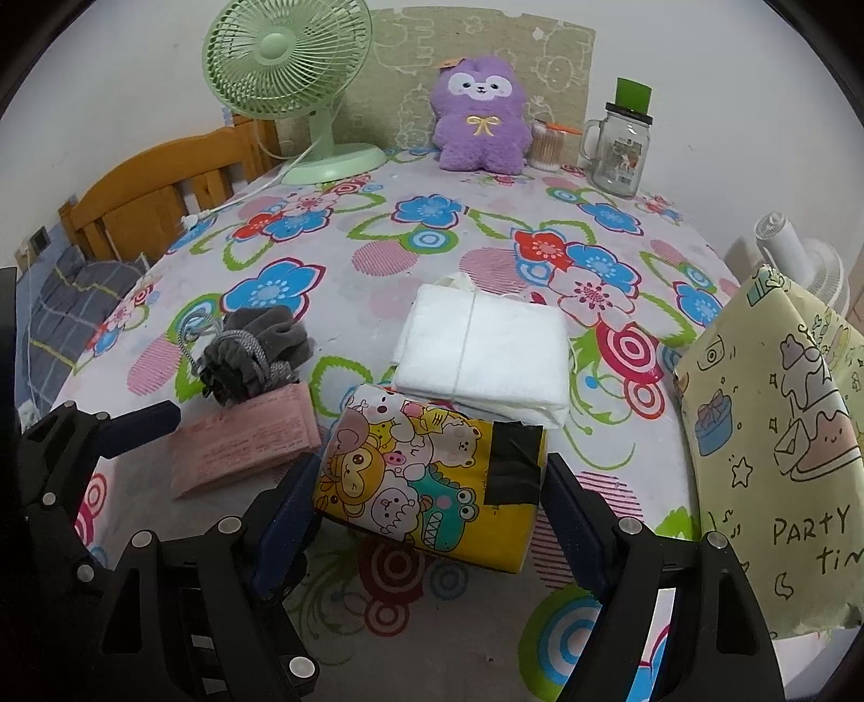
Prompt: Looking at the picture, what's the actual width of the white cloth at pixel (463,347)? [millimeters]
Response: 84 mm

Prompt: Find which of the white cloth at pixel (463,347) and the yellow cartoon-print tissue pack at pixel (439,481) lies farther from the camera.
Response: The white cloth

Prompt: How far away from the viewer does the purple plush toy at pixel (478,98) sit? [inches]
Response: 13.3 in

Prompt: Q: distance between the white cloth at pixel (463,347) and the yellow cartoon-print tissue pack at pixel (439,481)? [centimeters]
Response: 7.4 cm

